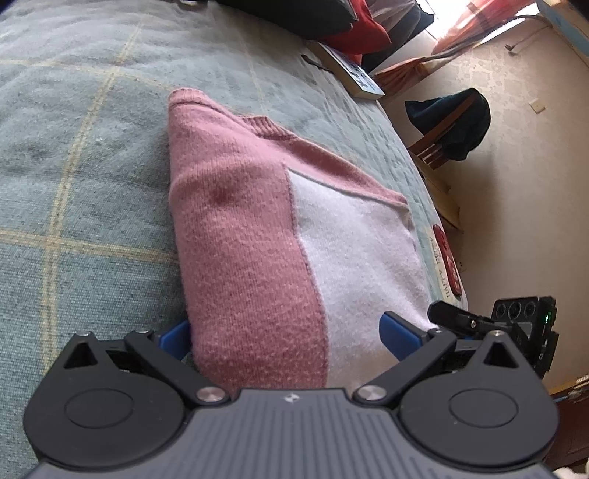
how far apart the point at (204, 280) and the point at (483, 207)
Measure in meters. I'd say 1.669 m.
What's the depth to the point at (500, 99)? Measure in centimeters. It's about 113.8 cm away.
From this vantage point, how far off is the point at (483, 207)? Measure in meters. Around 1.299 m.
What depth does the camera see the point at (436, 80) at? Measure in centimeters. Maybe 146.3 cm.
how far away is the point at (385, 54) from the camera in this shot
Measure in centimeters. It's roughly 156.3 cm from the lens.
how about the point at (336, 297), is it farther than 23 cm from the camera nope
